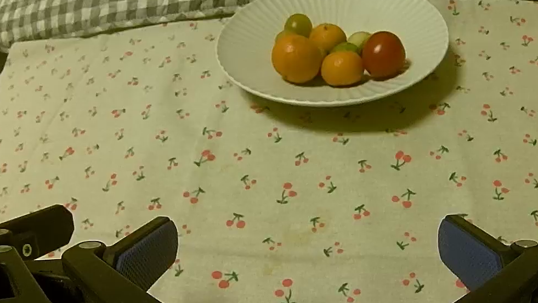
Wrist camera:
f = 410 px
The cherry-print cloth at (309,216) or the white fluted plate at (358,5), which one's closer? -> The cherry-print cloth.
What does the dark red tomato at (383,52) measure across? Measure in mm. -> 36 millimetres.
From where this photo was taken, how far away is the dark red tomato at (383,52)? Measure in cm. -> 32.2 centimetres.
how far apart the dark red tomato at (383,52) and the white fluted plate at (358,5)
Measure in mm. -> 126 millimetres.
